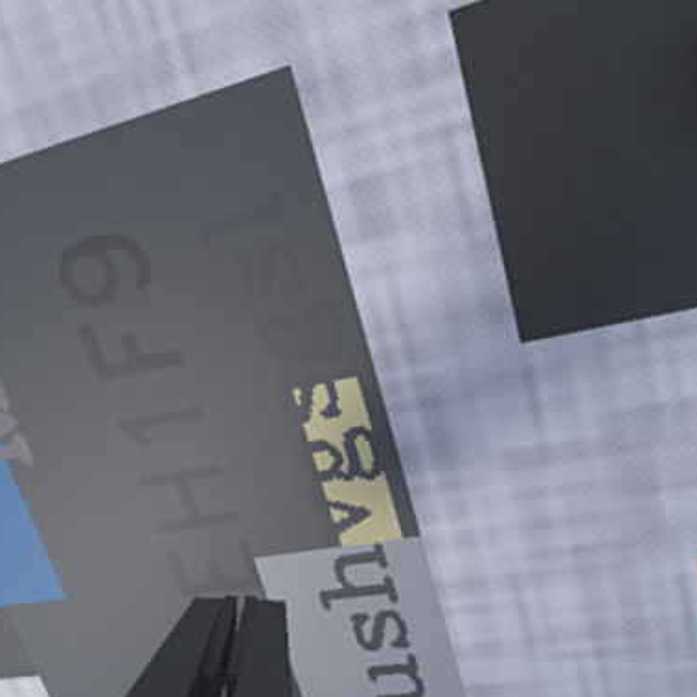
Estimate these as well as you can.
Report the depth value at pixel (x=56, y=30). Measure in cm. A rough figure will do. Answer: ~12 centimeters
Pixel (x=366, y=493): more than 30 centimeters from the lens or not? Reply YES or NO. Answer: NO
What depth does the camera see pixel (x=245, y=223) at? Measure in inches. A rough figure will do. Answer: ~5 inches
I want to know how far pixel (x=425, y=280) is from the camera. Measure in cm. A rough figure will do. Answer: ~12 centimeters
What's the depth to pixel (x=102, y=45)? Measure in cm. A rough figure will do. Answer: ~12 centimeters
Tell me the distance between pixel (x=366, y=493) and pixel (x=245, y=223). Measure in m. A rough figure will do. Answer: ~0.05 meters
